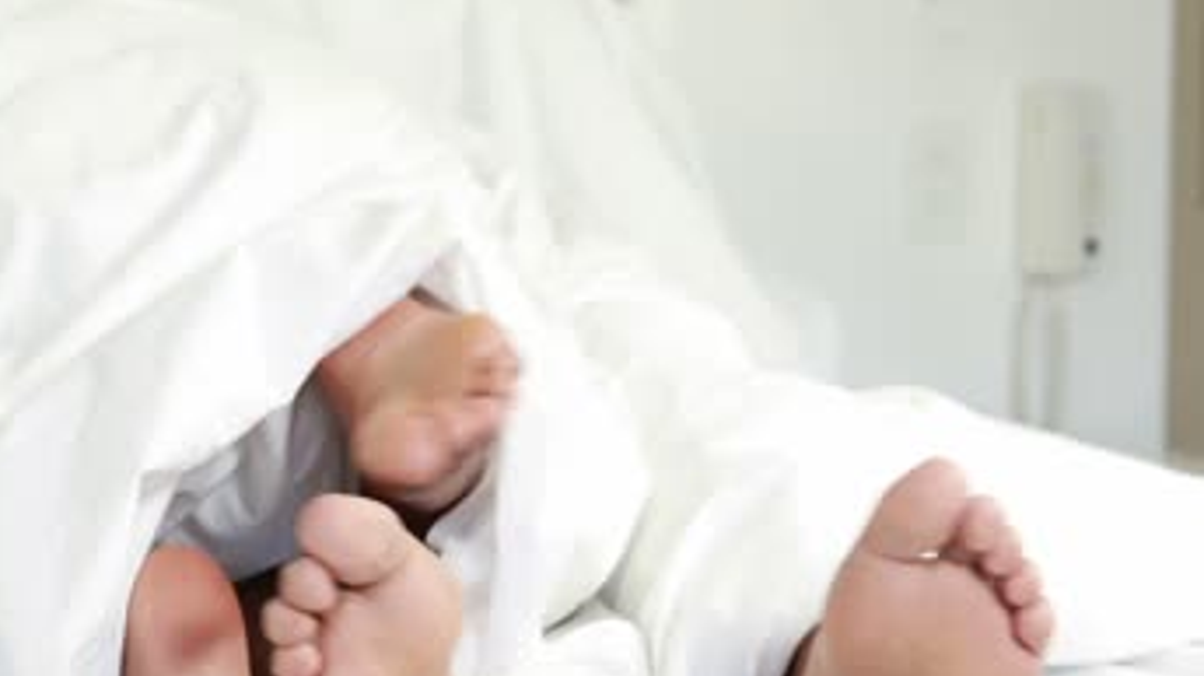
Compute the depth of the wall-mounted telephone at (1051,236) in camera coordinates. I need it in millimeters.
2769
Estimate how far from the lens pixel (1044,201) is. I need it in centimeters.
276.4
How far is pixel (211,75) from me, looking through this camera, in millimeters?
1828
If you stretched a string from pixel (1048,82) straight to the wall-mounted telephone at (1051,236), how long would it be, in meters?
0.144
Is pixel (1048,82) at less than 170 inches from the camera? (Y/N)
Y.
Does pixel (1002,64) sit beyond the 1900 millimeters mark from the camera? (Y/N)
Y.
